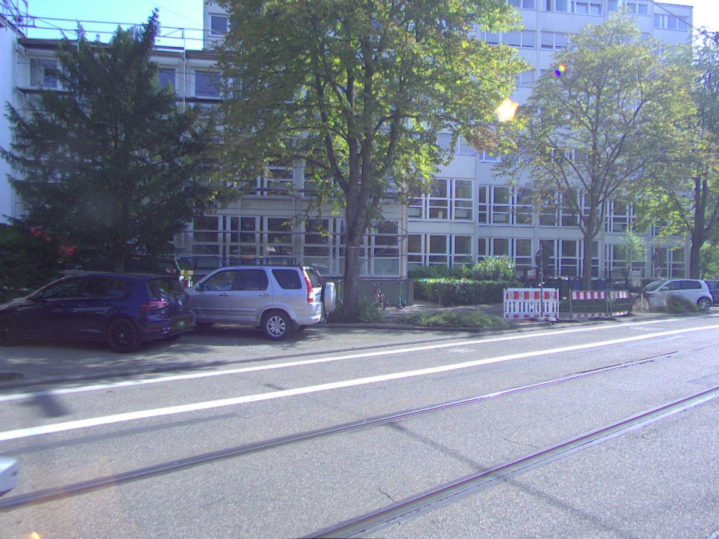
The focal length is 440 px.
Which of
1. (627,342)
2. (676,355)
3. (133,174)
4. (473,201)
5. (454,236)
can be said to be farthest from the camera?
(454,236)

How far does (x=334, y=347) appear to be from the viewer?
890 centimetres

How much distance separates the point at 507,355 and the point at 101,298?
7588 millimetres

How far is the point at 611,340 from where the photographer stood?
10081 mm

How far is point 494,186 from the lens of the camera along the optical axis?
35709 mm

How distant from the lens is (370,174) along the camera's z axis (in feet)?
40.5

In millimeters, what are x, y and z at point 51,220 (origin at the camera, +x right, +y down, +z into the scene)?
(-8212, -1248, 11376)

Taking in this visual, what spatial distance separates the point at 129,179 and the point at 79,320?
15.6 feet

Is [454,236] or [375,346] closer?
[375,346]

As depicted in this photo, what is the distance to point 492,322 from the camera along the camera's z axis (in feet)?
40.6

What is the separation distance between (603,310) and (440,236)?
19.0 m

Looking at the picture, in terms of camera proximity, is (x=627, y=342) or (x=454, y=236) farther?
(x=454, y=236)

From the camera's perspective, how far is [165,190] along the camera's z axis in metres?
12.6

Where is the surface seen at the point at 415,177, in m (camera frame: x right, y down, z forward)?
(2.03, -3.22, 16.26)

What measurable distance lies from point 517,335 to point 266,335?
6054mm

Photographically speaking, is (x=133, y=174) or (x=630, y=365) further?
(x=133, y=174)

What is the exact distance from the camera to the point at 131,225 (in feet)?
41.1

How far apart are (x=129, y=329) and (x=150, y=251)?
622 cm

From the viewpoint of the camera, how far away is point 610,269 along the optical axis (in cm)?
3388

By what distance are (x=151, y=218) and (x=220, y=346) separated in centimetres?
572

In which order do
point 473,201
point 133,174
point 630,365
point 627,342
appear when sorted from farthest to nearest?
1. point 473,201
2. point 133,174
3. point 627,342
4. point 630,365

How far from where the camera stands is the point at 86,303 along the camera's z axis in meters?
8.15

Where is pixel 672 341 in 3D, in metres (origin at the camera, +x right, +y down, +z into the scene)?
(6.72, 1.49, 9.89)
